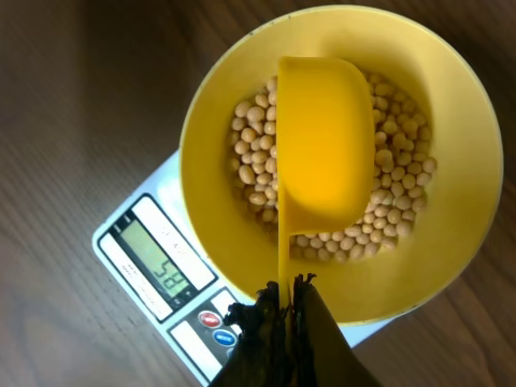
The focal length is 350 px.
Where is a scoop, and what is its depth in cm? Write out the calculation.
Pixel: (326, 133)
Edge pixels: (277, 181), (370, 180)
Size in pixels = √((370 − 277)² + (181 − 180)²) = 93 px
True size ≈ 2.8 cm
Distance from the camera = focal length × true size ÷ size in pixels = 350 × 2.8 ÷ 93 = 10.5 cm
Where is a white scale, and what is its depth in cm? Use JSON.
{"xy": [146, 246], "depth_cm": 21.5}
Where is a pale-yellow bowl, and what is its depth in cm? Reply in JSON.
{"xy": [375, 288], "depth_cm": 14.7}
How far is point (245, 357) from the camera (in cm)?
6.7
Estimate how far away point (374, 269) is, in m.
0.159
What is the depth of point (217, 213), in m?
0.152
